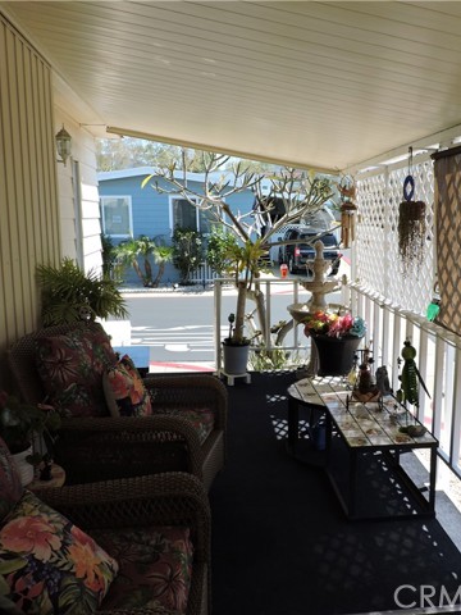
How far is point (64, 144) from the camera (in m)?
4.399
